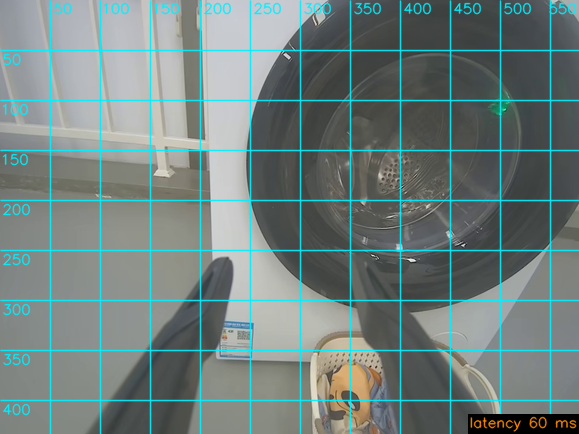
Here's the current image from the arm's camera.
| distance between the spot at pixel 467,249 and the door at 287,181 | 310 millimetres. |
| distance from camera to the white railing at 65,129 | 1128 millimetres. |
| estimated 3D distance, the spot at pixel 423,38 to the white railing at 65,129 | 1283 millimetres. |
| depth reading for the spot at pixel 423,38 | 340 millimetres. |
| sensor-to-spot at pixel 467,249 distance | 473 millimetres. |
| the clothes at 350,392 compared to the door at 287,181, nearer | The door. |
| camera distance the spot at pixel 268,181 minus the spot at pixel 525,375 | -267 millimetres. |
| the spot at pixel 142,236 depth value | 1011 millimetres. |
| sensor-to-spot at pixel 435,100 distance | 405 millimetres. |
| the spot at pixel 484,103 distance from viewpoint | 392 millimetres. |
